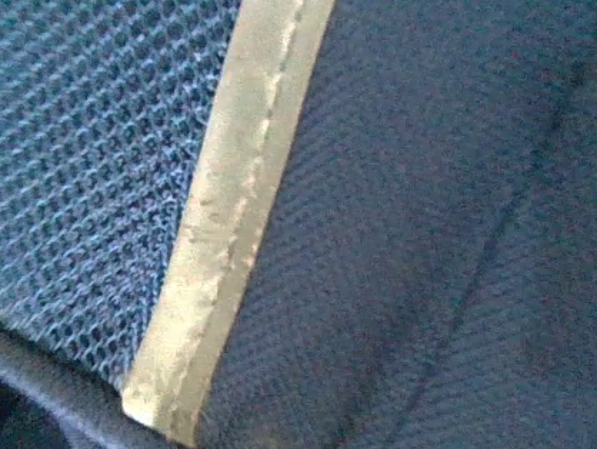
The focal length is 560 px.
Question: Find out if pixel (x=520, y=103) is farther than 30 mm from the camera
Yes or no?
Answer: Yes

Question: Let me know the depth of pixel (x=517, y=371). (Unit: mm)
Answer: 62 mm

Question: Distance of pixel (x=327, y=353) relative to pixel (x=517, y=371) (mm)?
Answer: 22 mm

Question: What is the Euclidean distance between pixel (x=297, y=438) and pixel (x=520, y=103) (mm)?
Answer: 46 mm

Question: From this vantage point, how far off is pixel (x=324, y=432) (mm)?
Answer: 67 mm

